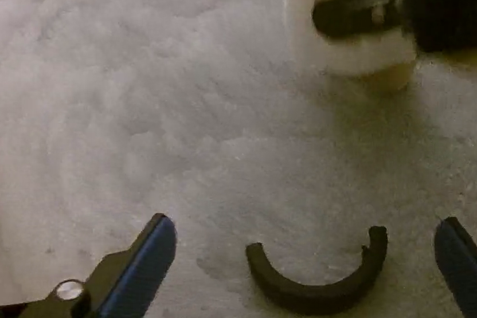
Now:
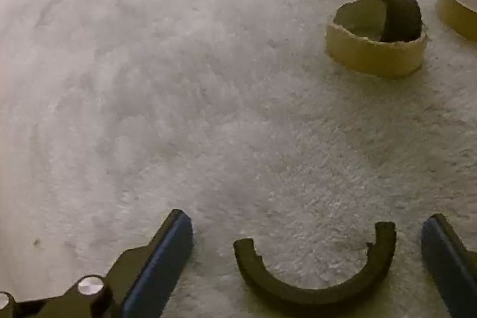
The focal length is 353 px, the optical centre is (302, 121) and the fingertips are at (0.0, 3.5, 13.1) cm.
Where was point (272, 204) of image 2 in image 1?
[276, 212]
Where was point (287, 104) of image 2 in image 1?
[286, 122]
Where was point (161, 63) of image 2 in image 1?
[166, 82]
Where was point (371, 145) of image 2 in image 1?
[363, 159]
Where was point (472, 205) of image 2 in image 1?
[455, 212]
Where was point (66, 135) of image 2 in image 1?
[76, 148]
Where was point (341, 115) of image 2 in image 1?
[336, 132]
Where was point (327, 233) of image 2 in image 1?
[327, 237]
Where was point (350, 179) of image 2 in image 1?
[345, 189]
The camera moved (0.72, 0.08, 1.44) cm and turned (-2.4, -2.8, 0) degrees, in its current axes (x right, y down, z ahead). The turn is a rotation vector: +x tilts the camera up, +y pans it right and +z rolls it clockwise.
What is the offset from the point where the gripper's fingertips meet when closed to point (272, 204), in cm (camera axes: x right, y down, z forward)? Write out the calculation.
Match in image 1: (276, 212)
Lens distortion: small
Corrected for the turn = (276, 212) rotated by (2.4, 2.8, 0) degrees = (293, 196)
Disparity in x = 293 - 272 = 21 px
Pixels from centre = 293 - 302 = -9 px
Depth = (focal length · move right - pixels from centre · move ahead) / disparity = (353 · 0.72 - (-9) · 1.44) / 21 = (254.16 - (-12.96)) / 21 = 267.12 / 21 = 12.7 cm
Right of the camera = (x - centre x) · depth / focal length = (272 - 302) · 12.7 / 353 = -1.1 cm
Down from the camera = (y - centre y) · depth / focal length = (204 - 121) · 12.7 / 353 = 3.0 cm
Offset = (right, down, depth) - fingertips = (-1.1, 3.0, 12.7) - (0.0, 3.5, 13.1) = (-1.1, -0.5, -0.4) cm
Between the fingers? yes
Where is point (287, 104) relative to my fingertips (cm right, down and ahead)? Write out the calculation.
Match in image 1: (286, 122)
Lens distortion: small
Corrected for the turn = (286, 122) rotated by (2.4, 2.8, 0) degrees = (303, 107)
Disparity in x = 303 - 287 = 16 px
Pixels from centre = 303 - 302 = 1 px
Depth = (focal length · move right - pixels from centre · move ahead) / disparity = (353 · 0.72 - 1 · 1.44) / 16 = (254.16 - 1.44) / 16 = 252.72 / 16 = 15.8 cm
Right of the camera = (x - centre x) · depth / focal length = (287 - 302) · 15.8 / 353 = -0.7 cm
Down from the camera = (y - centre y) · depth / focal length = (104 - 121) · 15.8 / 353 = -0.8 cm
Offset = (right, down, depth) - fingertips = (-0.7, -0.8, 15.8) - (0.0, 3.5, 13.1) = (-0.7, -4.3, 2.7) cm
Between the fingers? no
